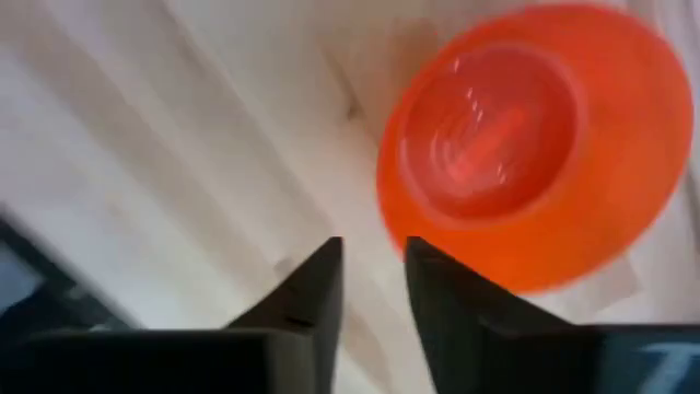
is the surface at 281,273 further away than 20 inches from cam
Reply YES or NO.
NO
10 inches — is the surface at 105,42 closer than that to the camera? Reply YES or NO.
YES
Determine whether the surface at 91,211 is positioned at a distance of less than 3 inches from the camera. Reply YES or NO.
NO
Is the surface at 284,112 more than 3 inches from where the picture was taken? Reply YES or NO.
YES
